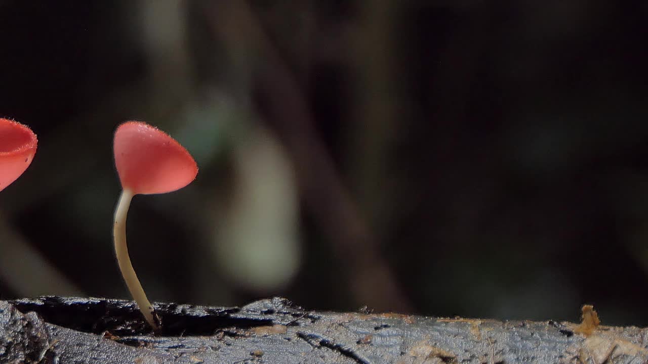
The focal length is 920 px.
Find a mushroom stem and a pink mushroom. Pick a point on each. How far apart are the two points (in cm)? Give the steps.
Mushroom stem: pixel (125, 258), depth ≈ 15.9 cm
Pink mushroom: pixel (146, 177), depth ≈ 15.7 cm
Offset in the image plane ≈ 1.5 cm
Depth offset = 15.9 − 15.7 = 0.2 cm
Straight-line distance = √(offset in the image plane² + depth offset²) = √(1.5² + 0.2²) = 1.5 cm
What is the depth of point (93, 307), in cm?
16.8
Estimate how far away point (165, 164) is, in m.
0.153
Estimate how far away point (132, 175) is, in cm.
15.6
